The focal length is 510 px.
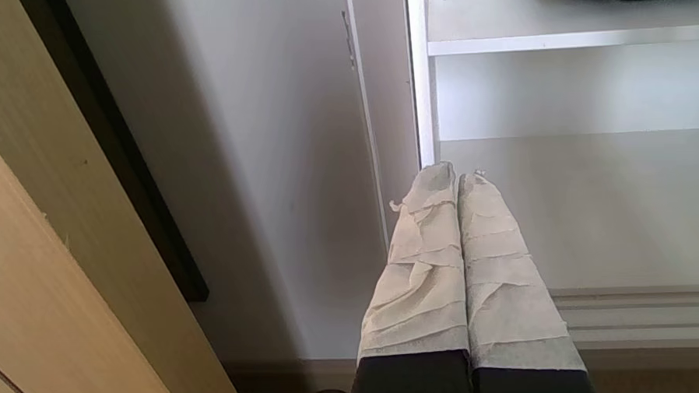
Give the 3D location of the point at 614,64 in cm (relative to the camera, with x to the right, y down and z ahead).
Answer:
(56.9, -28.5, 102.7)

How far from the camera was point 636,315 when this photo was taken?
0.78m

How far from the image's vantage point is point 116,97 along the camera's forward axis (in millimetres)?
542

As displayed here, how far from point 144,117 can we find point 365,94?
23.4 cm

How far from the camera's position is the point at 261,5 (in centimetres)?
46.1

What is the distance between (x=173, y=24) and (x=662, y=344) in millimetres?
811

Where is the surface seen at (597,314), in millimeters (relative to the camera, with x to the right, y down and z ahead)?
(413, 196, 795)

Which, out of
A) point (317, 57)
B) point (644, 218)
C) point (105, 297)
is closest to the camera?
point (105, 297)

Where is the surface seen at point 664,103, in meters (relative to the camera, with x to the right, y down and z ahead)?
(0.708, -0.211, 1.063)

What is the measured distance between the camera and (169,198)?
626 mm

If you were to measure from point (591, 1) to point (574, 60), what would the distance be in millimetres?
447

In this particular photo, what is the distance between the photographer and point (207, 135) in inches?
22.02

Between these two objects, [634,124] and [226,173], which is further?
[634,124]

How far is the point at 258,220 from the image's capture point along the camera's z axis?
63.7cm

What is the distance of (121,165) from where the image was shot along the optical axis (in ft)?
1.90

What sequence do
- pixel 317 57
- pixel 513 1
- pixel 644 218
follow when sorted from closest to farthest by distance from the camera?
pixel 317 57 < pixel 513 1 < pixel 644 218

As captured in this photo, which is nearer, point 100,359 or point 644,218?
point 100,359

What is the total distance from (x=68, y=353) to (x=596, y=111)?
1.12 metres

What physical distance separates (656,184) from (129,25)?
98.1 cm

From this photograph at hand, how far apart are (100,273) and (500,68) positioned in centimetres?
99.3

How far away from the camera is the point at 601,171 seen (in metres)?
1.04

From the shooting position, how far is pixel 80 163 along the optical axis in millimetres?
243

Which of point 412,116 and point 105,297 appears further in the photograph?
point 412,116
